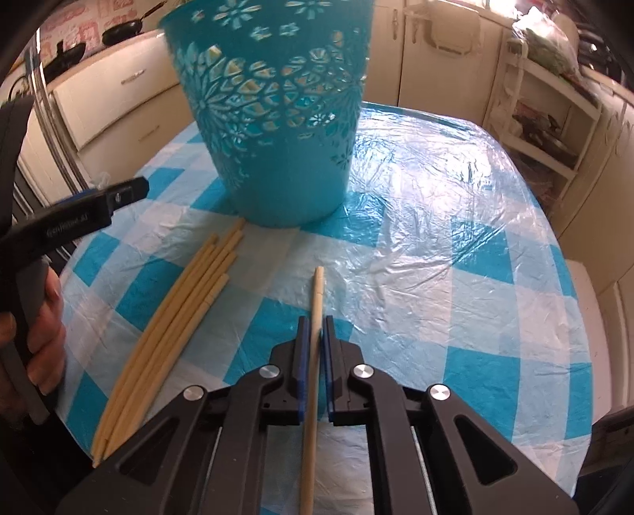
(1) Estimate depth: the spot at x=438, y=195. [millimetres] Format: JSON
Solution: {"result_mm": 190}
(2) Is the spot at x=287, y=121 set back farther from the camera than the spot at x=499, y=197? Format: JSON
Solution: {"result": false}
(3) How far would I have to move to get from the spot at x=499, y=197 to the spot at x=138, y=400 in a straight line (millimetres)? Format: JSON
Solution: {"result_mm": 336}
